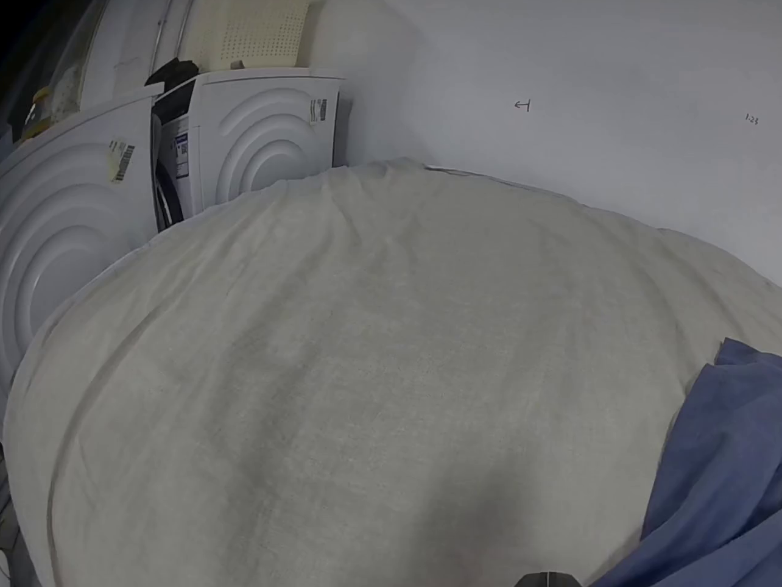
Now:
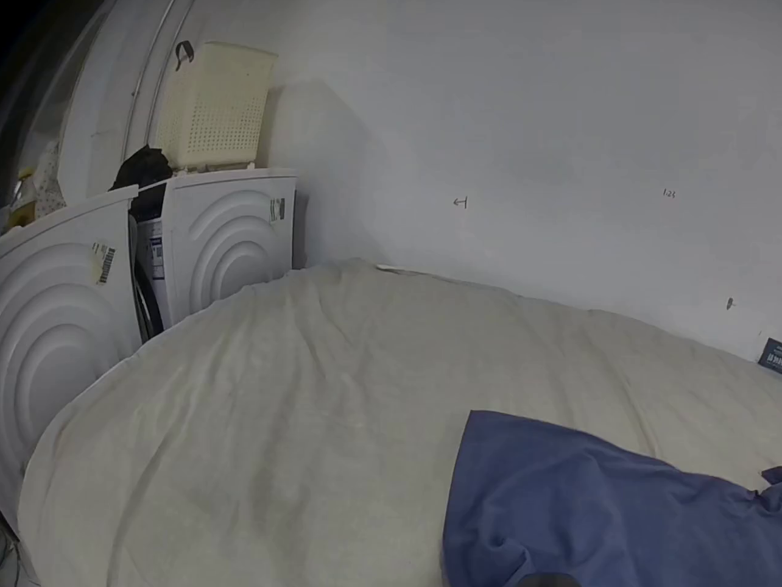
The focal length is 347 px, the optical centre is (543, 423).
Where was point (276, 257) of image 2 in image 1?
[314, 157]
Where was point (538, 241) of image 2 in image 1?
[607, 151]
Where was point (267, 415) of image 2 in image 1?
[282, 274]
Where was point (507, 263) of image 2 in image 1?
[571, 171]
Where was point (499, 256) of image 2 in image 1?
[563, 164]
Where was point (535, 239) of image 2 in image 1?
[603, 149]
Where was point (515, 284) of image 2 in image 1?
[578, 195]
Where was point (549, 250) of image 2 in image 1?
[619, 162]
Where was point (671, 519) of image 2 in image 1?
out of view
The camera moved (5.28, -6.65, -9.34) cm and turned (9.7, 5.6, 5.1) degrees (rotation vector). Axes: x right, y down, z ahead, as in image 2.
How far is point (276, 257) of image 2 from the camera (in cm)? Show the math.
In image 1: (314, 157)
Lens distortion: too large to triangulate
Depth by eye: about 85.0 cm
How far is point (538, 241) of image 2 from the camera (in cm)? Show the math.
In image 1: (607, 151)
Lens distortion: too large to triangulate
Depth by eye: about 103.2 cm
